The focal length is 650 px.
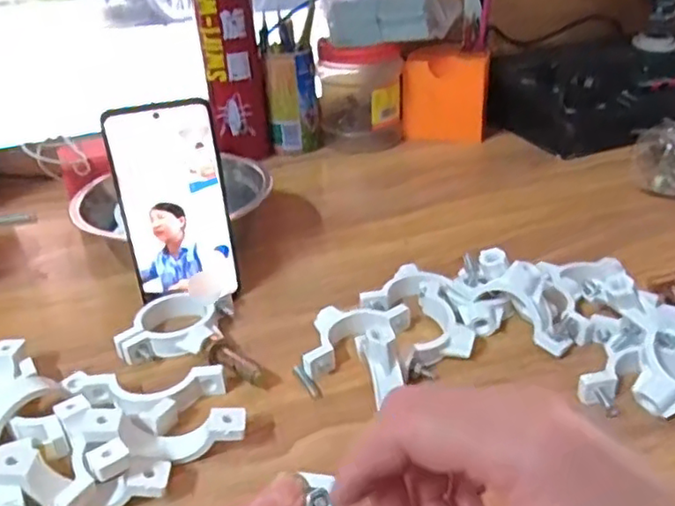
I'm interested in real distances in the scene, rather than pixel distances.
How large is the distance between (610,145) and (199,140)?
1.557 feet

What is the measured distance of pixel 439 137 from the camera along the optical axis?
79.5 centimetres

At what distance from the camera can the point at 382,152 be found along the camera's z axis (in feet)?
2.633

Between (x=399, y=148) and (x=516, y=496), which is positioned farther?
(x=399, y=148)

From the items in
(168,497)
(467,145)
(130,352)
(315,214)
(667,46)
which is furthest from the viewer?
(667,46)

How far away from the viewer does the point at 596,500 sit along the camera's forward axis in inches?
7.15

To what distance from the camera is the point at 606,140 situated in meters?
0.722

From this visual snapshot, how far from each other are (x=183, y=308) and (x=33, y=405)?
0.413 ft

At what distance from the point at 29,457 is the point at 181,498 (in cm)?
8.3

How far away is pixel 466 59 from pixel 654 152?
236 millimetres

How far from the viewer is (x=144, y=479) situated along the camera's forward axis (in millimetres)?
341

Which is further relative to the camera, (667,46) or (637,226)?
(667,46)

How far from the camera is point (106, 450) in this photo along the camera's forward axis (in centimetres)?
34.1

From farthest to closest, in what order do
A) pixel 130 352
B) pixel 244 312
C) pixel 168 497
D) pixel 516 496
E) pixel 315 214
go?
1. pixel 315 214
2. pixel 244 312
3. pixel 130 352
4. pixel 168 497
5. pixel 516 496

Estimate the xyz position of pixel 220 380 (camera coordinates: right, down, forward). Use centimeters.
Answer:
(-7.6, 8.2, 42.1)

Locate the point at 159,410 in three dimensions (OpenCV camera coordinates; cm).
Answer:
(-10.6, 9.4, 39.0)

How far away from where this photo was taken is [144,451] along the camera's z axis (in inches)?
14.94

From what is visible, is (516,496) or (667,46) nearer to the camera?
(516,496)

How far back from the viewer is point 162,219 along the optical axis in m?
0.479

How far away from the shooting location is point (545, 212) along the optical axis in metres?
0.620

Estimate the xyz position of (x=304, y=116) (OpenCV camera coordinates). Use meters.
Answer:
(-0.039, -0.161, 0.770)

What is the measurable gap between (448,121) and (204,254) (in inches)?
15.86

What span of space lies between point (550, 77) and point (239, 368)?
568mm
